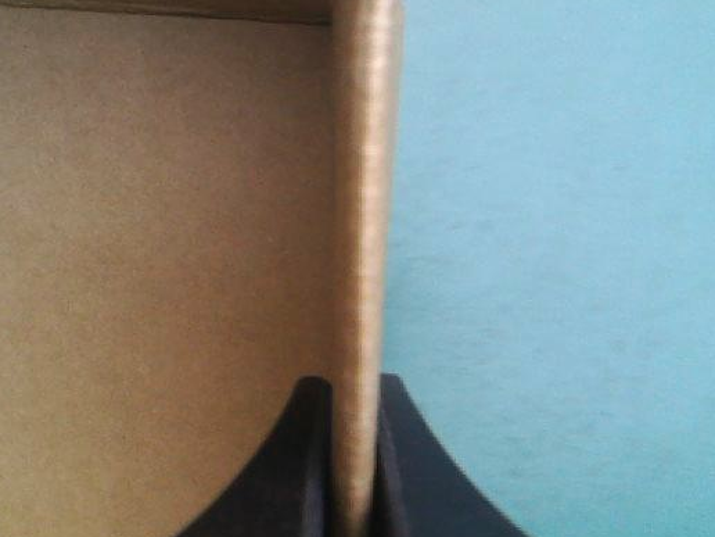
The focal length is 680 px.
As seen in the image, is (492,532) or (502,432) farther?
(502,432)

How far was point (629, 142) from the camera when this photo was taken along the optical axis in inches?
10.41

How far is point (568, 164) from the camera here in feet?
0.862

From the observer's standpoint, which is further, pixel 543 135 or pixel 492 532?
pixel 543 135

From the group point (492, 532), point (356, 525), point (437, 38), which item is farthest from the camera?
point (437, 38)

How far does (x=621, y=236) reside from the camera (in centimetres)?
26.6

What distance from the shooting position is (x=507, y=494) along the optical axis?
0.874ft

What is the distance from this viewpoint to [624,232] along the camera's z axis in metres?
0.266

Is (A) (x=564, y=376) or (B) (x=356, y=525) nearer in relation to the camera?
(B) (x=356, y=525)

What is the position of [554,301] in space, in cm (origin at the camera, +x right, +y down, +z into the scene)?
(7.5, 1.3, 26.5)

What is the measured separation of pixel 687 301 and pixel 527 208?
0.072 m

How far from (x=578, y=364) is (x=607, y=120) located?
0.308 ft

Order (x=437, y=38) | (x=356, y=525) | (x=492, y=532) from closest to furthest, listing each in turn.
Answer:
(x=492, y=532) < (x=356, y=525) < (x=437, y=38)

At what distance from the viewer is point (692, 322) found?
27.0cm

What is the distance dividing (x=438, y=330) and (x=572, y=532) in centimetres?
9.3

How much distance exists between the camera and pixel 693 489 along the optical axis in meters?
0.273

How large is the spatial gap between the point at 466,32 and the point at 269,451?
207mm

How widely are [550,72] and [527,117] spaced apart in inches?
0.75

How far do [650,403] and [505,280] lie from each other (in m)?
0.074

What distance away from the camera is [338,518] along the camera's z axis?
0.095 metres

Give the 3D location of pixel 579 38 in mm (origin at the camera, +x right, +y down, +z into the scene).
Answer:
(84, -87, 261)

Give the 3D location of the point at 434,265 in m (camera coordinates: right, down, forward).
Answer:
(0.029, -0.001, 0.260)

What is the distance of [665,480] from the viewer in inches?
10.69
